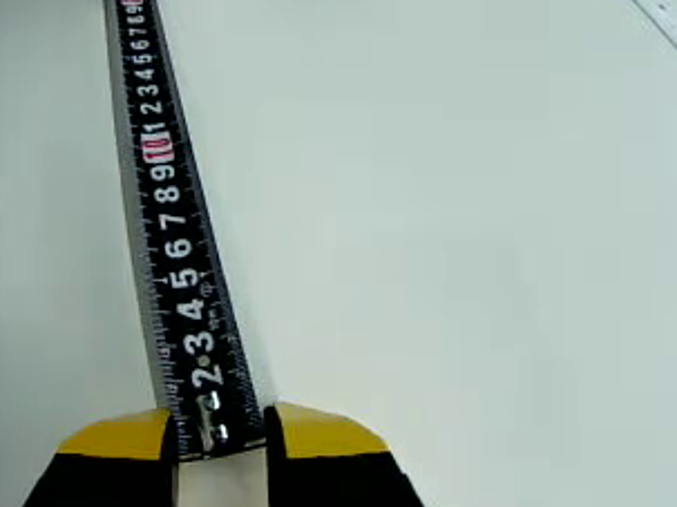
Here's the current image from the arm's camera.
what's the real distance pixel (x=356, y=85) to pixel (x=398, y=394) 12.7cm.
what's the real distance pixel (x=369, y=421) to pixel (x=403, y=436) 1.2cm.
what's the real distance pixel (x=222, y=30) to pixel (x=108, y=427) 18.3cm.
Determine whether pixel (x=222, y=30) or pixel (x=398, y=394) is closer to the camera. Pixel (x=398, y=394).
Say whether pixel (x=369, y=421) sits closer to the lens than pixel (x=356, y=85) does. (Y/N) Y.
